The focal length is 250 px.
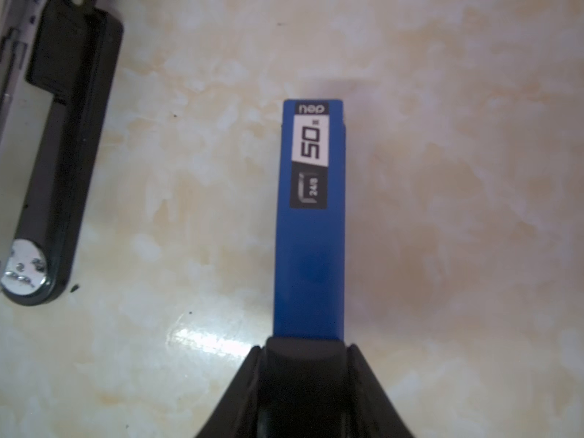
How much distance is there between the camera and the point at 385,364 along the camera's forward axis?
0.127 m

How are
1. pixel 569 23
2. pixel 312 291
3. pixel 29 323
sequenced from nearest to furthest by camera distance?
pixel 312 291 < pixel 569 23 < pixel 29 323

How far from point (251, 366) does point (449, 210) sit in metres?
0.113

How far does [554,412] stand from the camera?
11.9 centimetres

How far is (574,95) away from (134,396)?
274 mm

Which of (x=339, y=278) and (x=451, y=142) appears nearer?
(x=339, y=278)

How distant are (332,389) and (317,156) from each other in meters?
0.069

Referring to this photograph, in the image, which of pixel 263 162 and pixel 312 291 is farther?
pixel 263 162

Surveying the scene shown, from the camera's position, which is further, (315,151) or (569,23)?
(569,23)

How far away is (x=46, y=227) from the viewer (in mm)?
136

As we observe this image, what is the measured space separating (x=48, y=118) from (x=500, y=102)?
0.223m

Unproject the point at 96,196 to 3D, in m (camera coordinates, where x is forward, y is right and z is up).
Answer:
(0.141, -0.108, 0.012)

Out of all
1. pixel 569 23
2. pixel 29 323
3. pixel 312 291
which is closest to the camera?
pixel 312 291

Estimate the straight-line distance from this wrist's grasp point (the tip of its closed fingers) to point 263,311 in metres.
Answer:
0.043

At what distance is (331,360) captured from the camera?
0.234 ft

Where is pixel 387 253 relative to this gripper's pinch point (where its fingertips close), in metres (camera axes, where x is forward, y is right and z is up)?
(0.031, 0.047, 0.034)

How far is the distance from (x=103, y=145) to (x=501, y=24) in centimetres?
21.4

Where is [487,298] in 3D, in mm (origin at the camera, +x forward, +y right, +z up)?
(120, 100, -38)

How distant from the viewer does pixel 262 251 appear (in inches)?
5.20

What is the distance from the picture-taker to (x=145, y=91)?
0.136m

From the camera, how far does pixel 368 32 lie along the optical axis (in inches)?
4.81

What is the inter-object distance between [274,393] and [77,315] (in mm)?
139

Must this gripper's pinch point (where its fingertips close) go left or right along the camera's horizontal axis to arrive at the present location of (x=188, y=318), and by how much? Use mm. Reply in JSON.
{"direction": "left", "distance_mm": 60}

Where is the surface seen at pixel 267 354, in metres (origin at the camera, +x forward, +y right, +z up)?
(0.073, -0.007, -0.038)

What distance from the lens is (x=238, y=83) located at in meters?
0.130

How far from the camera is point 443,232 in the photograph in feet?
0.399

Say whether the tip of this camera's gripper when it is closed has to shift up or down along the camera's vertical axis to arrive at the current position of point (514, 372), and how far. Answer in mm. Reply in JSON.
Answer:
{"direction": "down", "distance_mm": 23}
